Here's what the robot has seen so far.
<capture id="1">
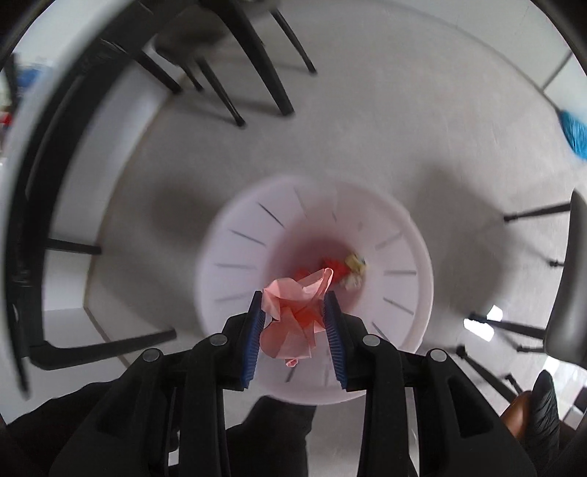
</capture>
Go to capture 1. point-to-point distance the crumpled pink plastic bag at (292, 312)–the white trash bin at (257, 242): 22.0 centimeters
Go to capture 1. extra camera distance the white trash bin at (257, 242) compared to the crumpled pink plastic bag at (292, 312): 21.2 centimeters
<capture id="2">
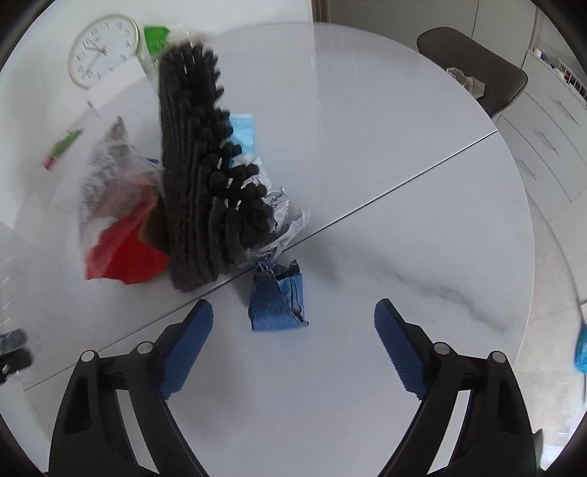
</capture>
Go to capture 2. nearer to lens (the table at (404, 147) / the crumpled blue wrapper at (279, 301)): the crumpled blue wrapper
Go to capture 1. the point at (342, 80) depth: 79.8 centimeters
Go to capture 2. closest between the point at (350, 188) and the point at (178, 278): the point at (178, 278)
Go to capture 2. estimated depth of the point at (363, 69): 27.4 centimeters
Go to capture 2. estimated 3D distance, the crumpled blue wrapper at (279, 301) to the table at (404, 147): 18.9 centimeters
